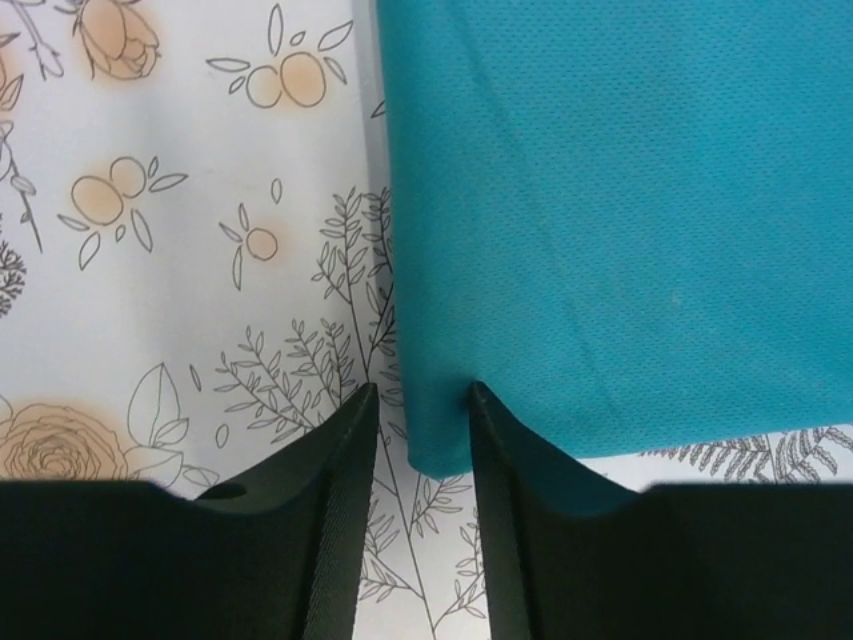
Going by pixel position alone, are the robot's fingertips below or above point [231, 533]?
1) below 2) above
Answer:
2
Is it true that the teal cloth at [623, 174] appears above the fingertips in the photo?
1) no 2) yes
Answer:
2
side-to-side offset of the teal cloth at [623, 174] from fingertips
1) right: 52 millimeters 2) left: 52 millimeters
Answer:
1
